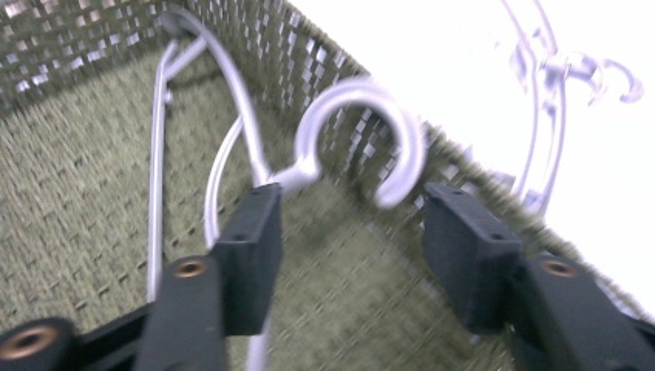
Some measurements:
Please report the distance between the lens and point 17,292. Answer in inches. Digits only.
8.1
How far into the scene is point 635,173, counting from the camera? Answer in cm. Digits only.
29.2
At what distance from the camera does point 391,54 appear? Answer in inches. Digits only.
12.8
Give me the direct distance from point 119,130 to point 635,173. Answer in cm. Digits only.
43.7
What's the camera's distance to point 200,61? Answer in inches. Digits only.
11.6
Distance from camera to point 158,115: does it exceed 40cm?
No.
